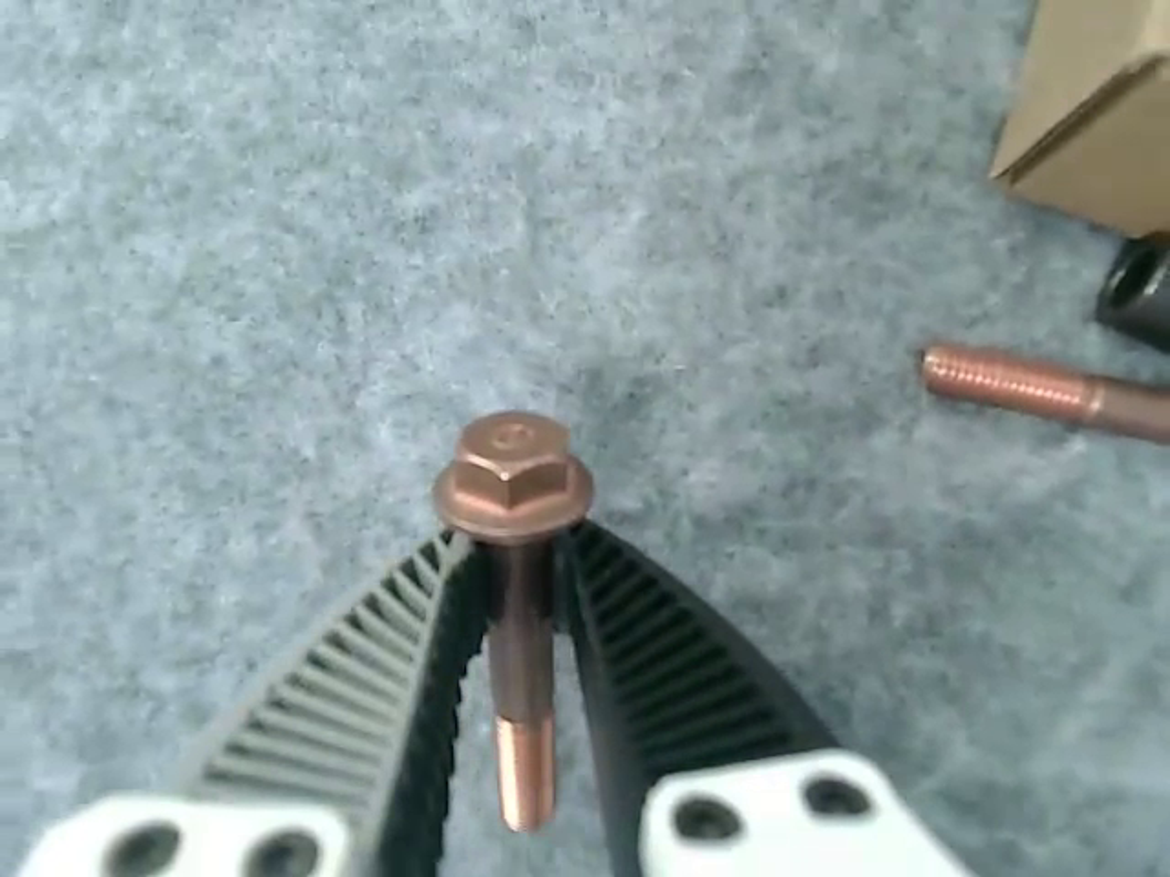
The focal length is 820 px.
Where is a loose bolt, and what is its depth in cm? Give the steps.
Pixel: (1042, 390)
Edge pixels: (1041, 416), (1052, 364)
Size in the image = sqrt((1052 - 1041)**2 + (416 - 364)**2) = 53 px
Physical size ~ 1.0 cm
Distance from the camera = focal length * physical size / size in the image = 820 * 1.0 / 53 = 15.5 cm
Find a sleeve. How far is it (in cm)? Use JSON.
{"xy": [1136, 293], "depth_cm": 15.8}
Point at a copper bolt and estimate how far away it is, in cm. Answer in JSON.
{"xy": [516, 486], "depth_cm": 11.5}
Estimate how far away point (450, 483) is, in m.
0.122
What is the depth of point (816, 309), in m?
0.168
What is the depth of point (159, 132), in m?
0.172
